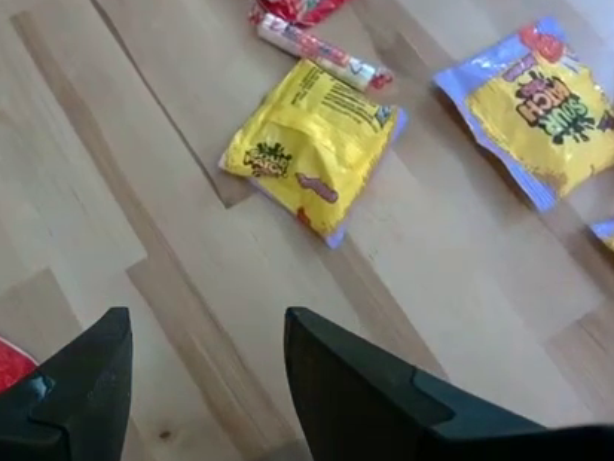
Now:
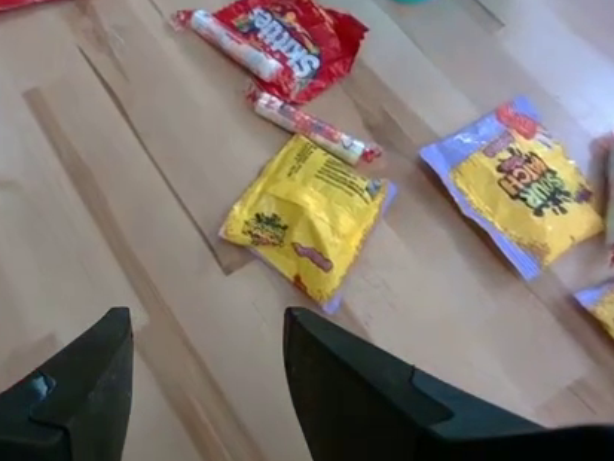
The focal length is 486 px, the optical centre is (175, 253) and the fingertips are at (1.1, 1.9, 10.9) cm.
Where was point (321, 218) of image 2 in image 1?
[327, 146]
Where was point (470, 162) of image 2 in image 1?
[488, 88]
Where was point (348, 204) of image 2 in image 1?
[356, 132]
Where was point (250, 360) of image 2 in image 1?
[250, 298]
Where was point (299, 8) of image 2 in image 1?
out of view
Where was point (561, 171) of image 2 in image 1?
[585, 97]
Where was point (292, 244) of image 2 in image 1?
[295, 175]
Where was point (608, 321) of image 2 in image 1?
out of view
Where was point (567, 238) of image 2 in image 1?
[586, 167]
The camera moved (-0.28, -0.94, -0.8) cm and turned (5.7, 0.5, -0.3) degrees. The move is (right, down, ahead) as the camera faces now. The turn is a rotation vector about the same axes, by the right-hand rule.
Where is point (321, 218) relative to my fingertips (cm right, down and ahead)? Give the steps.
In image 1: (327, 146)
Lens distortion: small
Without the rotation = (327, 146) rotated by (-5.7, -0.5, 0.3) degrees = (320, 197)
Disparity in y = 197 - 218 = -21 px
Pixels from centre = 197 - 253 = -56 px
Depth = (focal length * move down - pixels from centre * move ahead) / disparity = (486 * (-0.94) - (-56) * (-0.8)) / (-21) = (-456.84 - 44.8) / (-21) = -501.64 / (-21) = 23.9 cm
Right of the camera = (x - centre x) * depth / focal length = (321 - 175) * 23.9 / 486 = 7.2 cm
Down from the camera = (y - centre y) * depth / focal length = (218 - 253) * 23.9 / 486 = -1.7 cm
Offset = (right, down, depth) - fingertips = (7.2, -1.7, 23.9) - (1.1, 1.9, 10.9) = (6.1, -3.6, 13.0) cm
Between the fingers? no
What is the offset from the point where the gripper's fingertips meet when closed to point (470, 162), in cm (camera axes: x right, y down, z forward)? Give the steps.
In image 1: (488, 88)
Lens distortion: small, but the shift is too small to rely on once the turn is undone
Estimated depth ≈ 25.2 cm
Right of the camera ≈ 15.5 cm
Down from the camera ≈ -4.7 cm
Offset = (right, down, depth) - fingertips = (15.5, -4.7, 25.2) - (1.1, 1.9, 10.9) = (14.4, -6.6, 14.3) cm
Between the fingers? no
